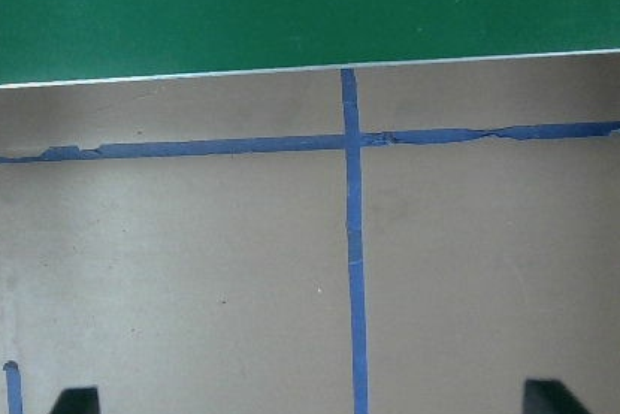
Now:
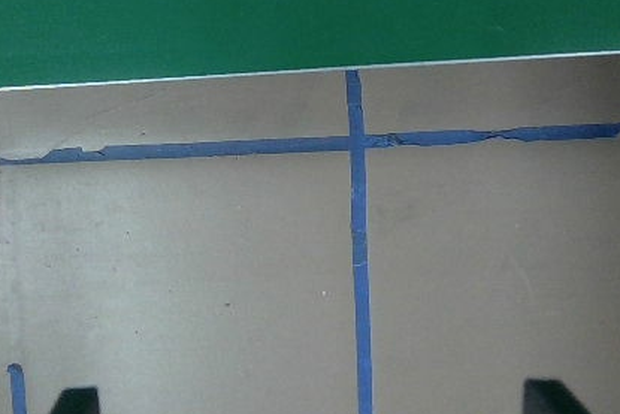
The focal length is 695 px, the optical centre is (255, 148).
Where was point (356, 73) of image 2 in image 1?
[351, 72]
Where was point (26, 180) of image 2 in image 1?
[22, 178]
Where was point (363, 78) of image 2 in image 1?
[358, 77]
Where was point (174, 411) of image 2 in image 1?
[170, 409]
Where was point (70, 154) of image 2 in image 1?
[67, 152]
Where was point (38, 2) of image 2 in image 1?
[35, 0]
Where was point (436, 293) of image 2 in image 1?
[431, 291]
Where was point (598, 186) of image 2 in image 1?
[591, 184]
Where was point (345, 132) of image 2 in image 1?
[341, 130]
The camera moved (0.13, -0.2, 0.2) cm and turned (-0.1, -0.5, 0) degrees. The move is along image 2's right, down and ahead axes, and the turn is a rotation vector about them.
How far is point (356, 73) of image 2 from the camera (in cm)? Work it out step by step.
Match in image 1: (351, 72)
Lens distortion: small
Corrected for the turn = (351, 72) rotated by (0.1, 0.5, 0) degrees = (357, 71)
Parallax in y = 71 - 73 = -2 px, too small to triangulate
Depth ~ 47.0 cm
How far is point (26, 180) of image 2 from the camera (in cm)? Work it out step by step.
Match in image 1: (22, 178)
Lens distortion: small
Corrected for the turn = (22, 178) rotated by (0.1, 0.5, 0) degrees = (29, 177)
Parallax in x = 29 - 26 = 3 px, too small to triangulate
Depth ~ 48.6 cm
